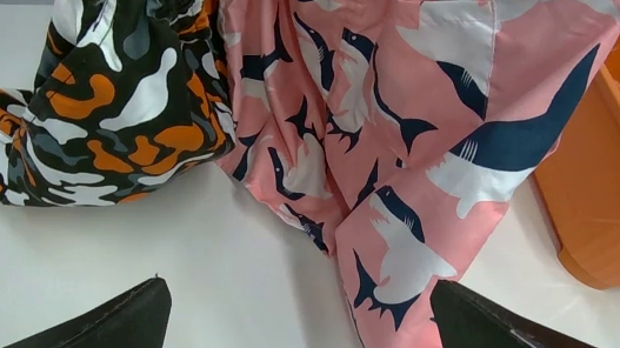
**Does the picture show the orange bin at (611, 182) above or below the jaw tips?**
above

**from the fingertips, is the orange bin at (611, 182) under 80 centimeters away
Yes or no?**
yes

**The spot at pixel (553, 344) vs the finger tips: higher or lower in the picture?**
lower

